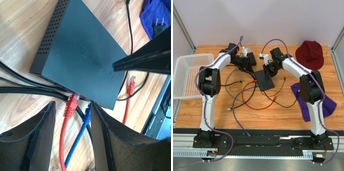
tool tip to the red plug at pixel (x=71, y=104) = 5 centimetres
